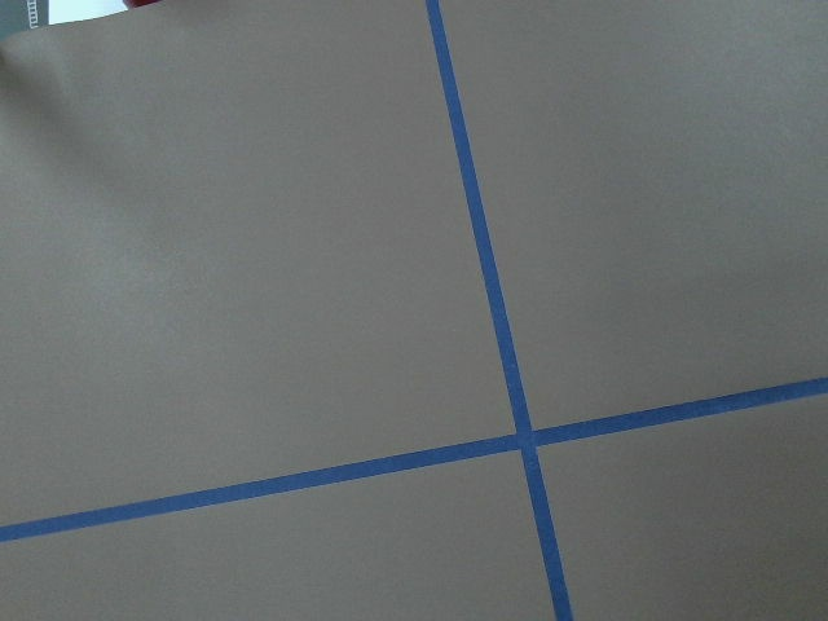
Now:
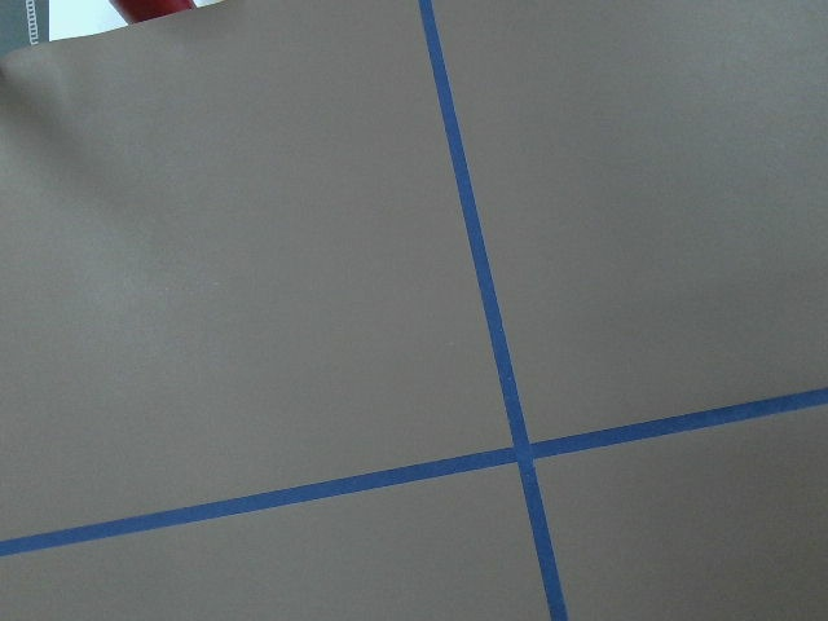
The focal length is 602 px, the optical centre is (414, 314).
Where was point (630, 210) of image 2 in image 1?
[635, 197]
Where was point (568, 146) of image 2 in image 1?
[573, 133]
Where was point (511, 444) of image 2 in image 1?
[514, 431]
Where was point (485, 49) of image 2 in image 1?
[490, 35]
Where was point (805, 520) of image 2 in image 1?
[808, 509]
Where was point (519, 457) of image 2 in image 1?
[521, 444]
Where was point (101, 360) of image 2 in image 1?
[101, 345]
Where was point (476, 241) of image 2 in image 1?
[480, 227]
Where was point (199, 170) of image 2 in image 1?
[200, 154]
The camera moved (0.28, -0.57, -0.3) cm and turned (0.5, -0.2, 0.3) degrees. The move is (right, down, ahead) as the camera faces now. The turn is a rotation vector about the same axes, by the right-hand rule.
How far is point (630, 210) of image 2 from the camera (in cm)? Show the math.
In image 1: (635, 197)
Lens distortion: small
With the camera's turn undone = (635, 197) rotated by (-0.5, 0.2, -0.3) degrees = (636, 201)
Disparity in y = 201 - 210 = -9 px, too small to triangulate
Estimated depth ≈ 41.3 cm
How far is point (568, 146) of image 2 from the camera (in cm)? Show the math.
In image 1: (573, 133)
Lens distortion: small
With the camera's turn undone = (573, 133) rotated by (-0.5, 0.2, -0.3) degrees = (574, 138)
Disparity in y = 138 - 146 = -8 px, too small to triangulate
Estimated depth ≈ 42.9 cm
